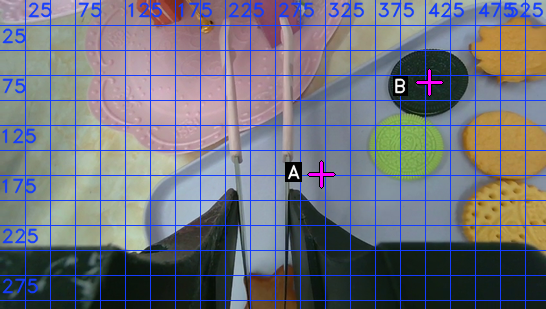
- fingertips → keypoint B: 13.0 cm
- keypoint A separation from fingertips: 6.2 cm
